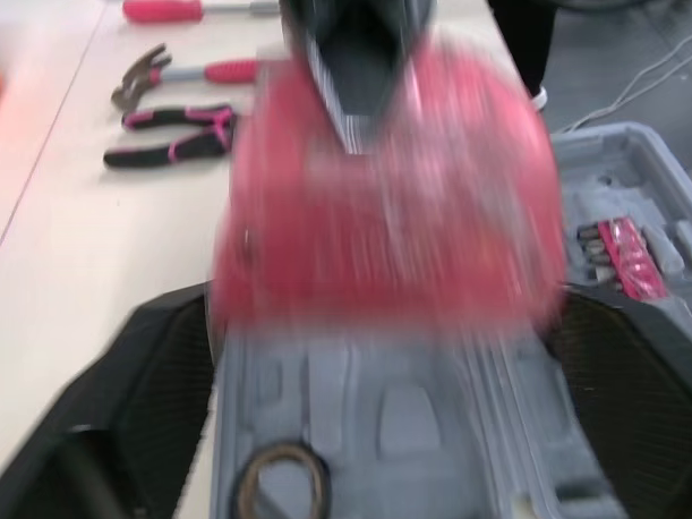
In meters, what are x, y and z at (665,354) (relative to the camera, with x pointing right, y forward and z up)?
(0.046, 0.063, -0.014)

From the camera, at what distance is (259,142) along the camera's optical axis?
0.249ft

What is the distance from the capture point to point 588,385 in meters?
0.080

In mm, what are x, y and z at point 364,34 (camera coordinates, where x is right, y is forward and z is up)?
(3, 78, 39)

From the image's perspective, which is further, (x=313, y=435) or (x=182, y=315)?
(x=313, y=435)

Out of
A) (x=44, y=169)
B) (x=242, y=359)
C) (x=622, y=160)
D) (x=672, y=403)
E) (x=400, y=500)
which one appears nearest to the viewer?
(x=672, y=403)

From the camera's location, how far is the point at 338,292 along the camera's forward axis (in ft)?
0.240

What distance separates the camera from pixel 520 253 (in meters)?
0.074

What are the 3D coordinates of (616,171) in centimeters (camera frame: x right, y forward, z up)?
(15.8, 25.8, 5.1)

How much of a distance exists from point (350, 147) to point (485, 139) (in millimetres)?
23

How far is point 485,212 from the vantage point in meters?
0.074

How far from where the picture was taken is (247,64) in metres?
0.366

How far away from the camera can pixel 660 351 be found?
6.4cm

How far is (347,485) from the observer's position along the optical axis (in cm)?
19.1

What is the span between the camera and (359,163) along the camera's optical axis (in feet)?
0.242

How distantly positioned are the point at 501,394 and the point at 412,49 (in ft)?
0.504

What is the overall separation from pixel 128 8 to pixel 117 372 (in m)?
0.499

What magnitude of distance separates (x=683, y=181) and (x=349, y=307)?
0.244 meters

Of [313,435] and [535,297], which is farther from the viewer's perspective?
[313,435]

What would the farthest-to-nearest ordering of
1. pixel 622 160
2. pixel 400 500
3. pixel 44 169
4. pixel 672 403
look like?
pixel 44 169 → pixel 622 160 → pixel 400 500 → pixel 672 403

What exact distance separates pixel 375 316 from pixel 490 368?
13.9 cm
